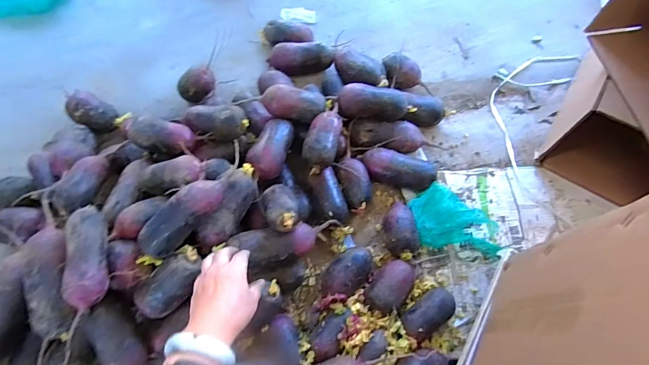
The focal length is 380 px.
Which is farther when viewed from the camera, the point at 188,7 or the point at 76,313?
the point at 188,7

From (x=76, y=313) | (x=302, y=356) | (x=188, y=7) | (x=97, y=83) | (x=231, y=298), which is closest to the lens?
(x=231, y=298)

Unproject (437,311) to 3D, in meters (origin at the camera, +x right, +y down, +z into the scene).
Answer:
(0.181, 0.207, 0.602)

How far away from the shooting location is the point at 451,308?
0.614m

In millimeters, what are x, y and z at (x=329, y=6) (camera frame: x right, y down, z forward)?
(12, -445, 953)

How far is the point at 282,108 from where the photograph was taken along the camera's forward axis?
27.51 inches

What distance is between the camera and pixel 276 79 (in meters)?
0.790

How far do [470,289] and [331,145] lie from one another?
1.177ft

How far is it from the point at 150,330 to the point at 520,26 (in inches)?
41.51

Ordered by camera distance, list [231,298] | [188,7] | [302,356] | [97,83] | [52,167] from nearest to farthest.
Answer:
[231,298] → [302,356] → [52,167] → [97,83] → [188,7]

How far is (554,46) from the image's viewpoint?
0.916 metres

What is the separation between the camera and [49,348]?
1.872 feet

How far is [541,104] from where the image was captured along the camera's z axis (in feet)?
2.794

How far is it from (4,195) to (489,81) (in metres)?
1.012

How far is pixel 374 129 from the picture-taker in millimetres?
743

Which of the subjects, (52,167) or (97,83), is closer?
(52,167)

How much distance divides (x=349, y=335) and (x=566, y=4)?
3.277ft

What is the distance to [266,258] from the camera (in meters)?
0.581

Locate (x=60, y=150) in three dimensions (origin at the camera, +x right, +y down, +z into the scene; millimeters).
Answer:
(-478, -59, 685)

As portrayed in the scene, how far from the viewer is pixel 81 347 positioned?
579mm

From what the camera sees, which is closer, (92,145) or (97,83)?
(92,145)

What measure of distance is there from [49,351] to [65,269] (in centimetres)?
17.2

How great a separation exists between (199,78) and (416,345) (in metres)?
0.631
